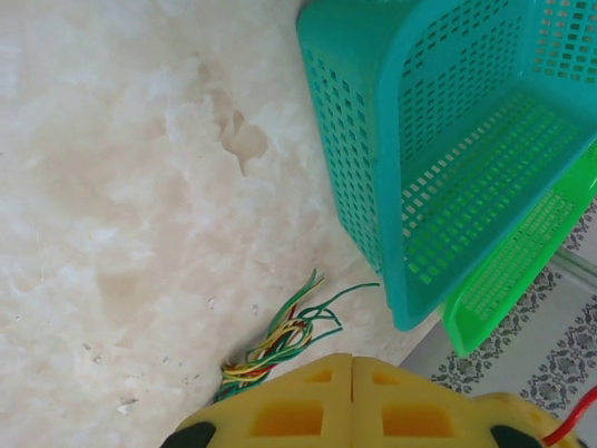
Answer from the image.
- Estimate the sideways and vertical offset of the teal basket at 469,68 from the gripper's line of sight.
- To center the teal basket at 469,68 on the tool axis, the gripper moves 10.9 centimeters to the right and 1.8 centimeters up.
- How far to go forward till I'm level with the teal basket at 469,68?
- The forward distance from the fingertips along the gripper's pointing direction to the teal basket at 469,68 is 36.1 centimeters.
